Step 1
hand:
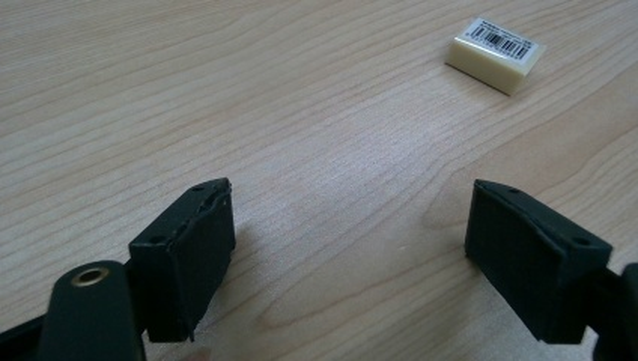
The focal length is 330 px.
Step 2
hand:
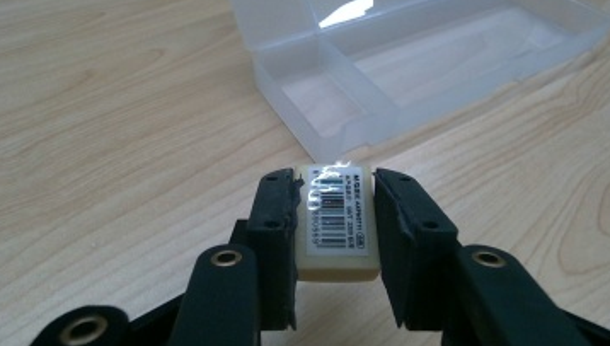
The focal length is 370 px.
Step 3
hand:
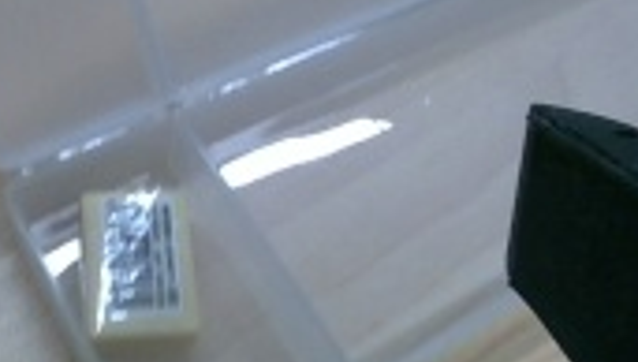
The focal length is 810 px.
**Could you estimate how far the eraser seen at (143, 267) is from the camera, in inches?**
6.7 inches.

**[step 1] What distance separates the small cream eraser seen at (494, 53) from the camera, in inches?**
5.1 inches.

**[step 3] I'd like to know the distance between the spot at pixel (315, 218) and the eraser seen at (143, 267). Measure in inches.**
1.8 inches.

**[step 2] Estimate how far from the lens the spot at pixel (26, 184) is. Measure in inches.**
6.4 inches.

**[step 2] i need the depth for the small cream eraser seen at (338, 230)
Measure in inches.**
3.6 inches.

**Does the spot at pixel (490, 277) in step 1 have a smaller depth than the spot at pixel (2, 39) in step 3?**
Yes.

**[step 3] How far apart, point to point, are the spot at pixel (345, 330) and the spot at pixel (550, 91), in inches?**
3.8 inches.

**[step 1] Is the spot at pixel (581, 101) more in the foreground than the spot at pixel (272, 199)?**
No.

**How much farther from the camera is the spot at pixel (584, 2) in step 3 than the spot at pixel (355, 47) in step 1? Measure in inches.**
4.2 inches.

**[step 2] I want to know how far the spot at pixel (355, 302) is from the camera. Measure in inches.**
5.3 inches.

